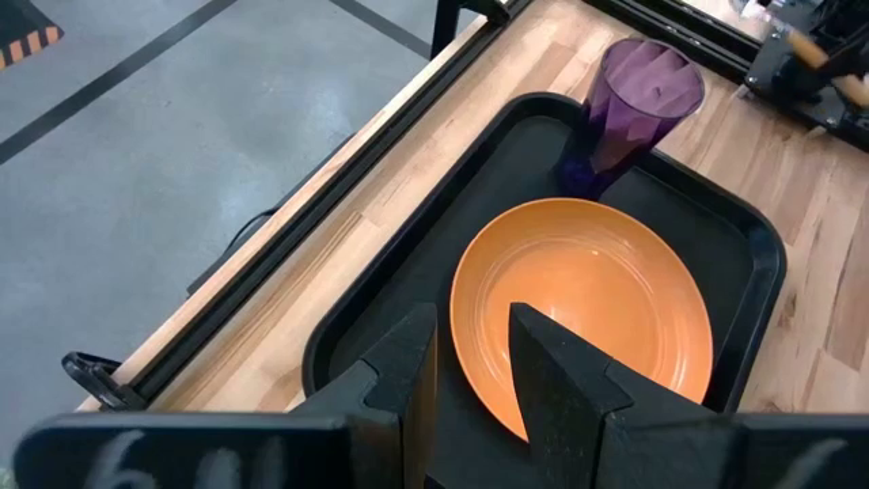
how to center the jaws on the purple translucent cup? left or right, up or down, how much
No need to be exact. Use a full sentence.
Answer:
The gripper is lined up with the purple translucent cup once it moves 18 cm right and 5 cm up.
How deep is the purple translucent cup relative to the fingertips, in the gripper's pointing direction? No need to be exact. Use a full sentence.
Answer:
In the pointing direction, the distance still to close between the jaws and the purple translucent cup is 33 cm.
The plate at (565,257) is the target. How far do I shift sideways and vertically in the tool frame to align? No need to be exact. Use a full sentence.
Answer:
To center the plate at (565,257) on the tool axis, the gripper moves 12 cm right and 11 cm down.
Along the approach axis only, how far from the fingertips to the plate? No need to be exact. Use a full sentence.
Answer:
Depth-wise, along the approach, the plate lies in front of the fingers by 34 cm.
